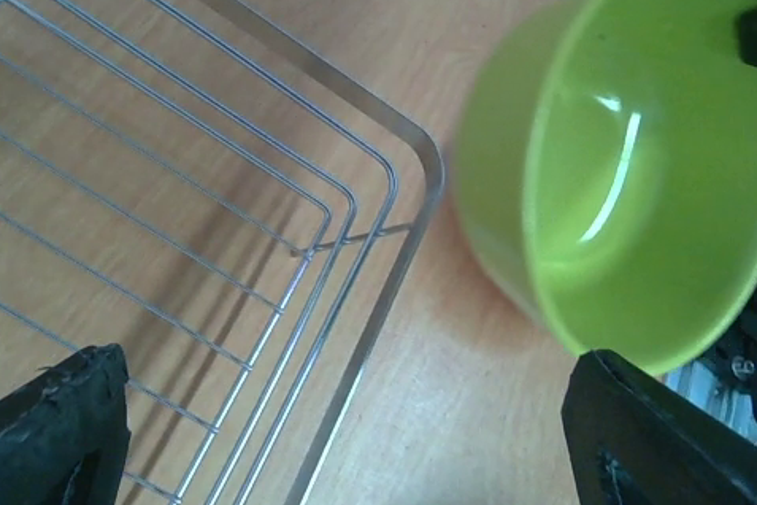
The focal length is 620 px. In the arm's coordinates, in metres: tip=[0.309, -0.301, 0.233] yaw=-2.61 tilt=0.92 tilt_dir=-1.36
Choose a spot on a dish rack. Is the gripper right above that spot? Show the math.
Dish rack: pixel (102, 154)
Going straight down, the gripper lands at: (164, 410)
Offset right in the picture ≈ -0.046 m
Offset up in the picture ≈ 0.119 m
Picture right, in the arm's axes = (cos(yaw), sin(yaw)) = (cos(-2.61), sin(-2.61)) = (-0.862, -0.507)
Picture up, in the arm's axes = (-sin(yaw), cos(yaw)) = (0.507, -0.862)
Move = offset right × picture right + offset up × picture up = -0.046 × (-0.862, -0.507) + 0.119 × (0.507, -0.862) = (0.100, -0.079) m
New position = tip + move = (0.309, -0.301) + (0.100, -0.079) = (0.409, -0.380) m
Length of the move = √(0.100² + (-0.079)²) = 0.127 m
Lined up (within 0.02 m)? 0.127 ≥ 0.02, so no
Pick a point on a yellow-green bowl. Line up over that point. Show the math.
Yellow-green bowl: pixel (624, 150)
Going straight down, the gripper lands at: (164, 410)
Offset right in the picture ≈ 0.121 m
Offset up in the picture ≈ 0.082 m
Picture right, in the arm's axes = (cos(yaw), sin(yaw)) = (cos(-2.61), sin(-2.61)) = (-0.862, -0.507)
Picture up, in the arm's axes = (-sin(yaw), cos(yaw)) = (0.507, -0.862)
Move = offset right × picture right + offset up × picture up = 0.121 × (-0.862, -0.507) + 0.082 × (0.507, -0.862) = (-0.063, -0.132) m
New position = tip + move = (0.309, -0.301) + (-0.063, -0.132) = (0.246, -0.433) m
Length of the move = √((-0.063)² + (-0.132)²) = 0.146 m
Lined up to begin with (within 0.02 m)? 0.146 ≥ 0.02, so no
